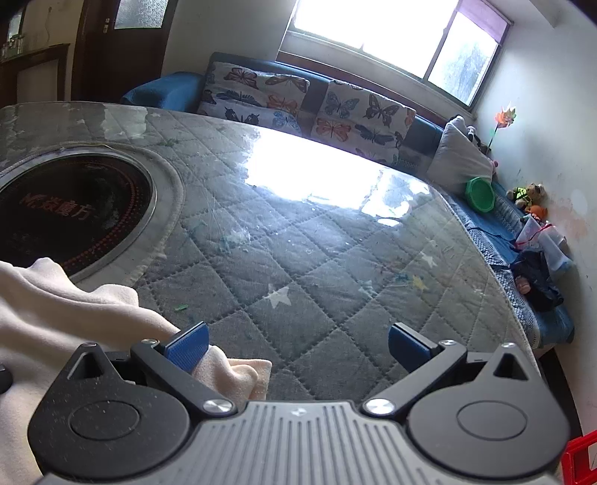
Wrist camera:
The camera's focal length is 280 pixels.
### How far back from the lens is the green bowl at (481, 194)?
The green bowl at (481, 194) sits about 63.3 in away.

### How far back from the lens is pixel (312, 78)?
Pixel (312, 78) sits about 57.2 in away.

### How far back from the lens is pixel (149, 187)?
Pixel (149, 187) sits about 10.4 in away.

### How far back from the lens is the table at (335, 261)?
The table at (335, 261) sits about 10.5 in away.

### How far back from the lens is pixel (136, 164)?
Pixel (136, 164) sits about 11.3 in away.

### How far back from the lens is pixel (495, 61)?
Pixel (495, 61) sits about 69.9 in away.

